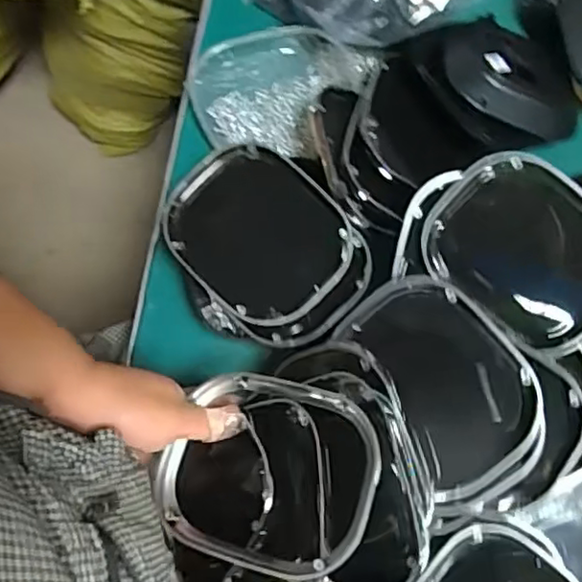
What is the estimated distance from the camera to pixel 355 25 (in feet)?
1.707

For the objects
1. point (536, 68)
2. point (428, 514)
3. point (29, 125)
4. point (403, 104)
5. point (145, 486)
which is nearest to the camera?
point (145, 486)

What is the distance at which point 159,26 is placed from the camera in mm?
1076

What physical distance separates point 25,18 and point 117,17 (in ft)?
0.815

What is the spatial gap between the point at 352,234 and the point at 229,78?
0.707ft

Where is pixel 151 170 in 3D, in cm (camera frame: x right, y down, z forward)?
(-32.3, -27.9, 146.7)

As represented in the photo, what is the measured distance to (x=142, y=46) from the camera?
113.9 centimetres

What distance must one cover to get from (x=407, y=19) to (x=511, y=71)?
9.8cm

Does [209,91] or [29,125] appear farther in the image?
[29,125]

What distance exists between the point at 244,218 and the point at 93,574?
0.296 metres

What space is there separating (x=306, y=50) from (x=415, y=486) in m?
0.399

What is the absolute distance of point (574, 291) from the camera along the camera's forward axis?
515 mm

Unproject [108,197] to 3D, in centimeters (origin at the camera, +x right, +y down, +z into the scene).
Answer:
(-43.7, -22.3, 152.5)

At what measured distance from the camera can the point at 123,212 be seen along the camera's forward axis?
153.3cm

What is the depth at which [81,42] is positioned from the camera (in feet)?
3.894

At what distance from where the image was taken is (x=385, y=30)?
0.533m

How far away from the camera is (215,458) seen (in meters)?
0.516

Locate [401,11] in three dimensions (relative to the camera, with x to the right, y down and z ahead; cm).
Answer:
(8.9, -22.5, 50.9)

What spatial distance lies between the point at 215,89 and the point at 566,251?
0.346 metres

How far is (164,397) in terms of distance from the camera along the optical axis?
398 mm

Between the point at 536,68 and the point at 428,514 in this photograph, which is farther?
the point at 536,68

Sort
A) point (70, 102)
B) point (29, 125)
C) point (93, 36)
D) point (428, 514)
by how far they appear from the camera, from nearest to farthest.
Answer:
point (428, 514) < point (93, 36) < point (70, 102) < point (29, 125)

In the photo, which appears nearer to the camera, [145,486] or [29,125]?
[145,486]
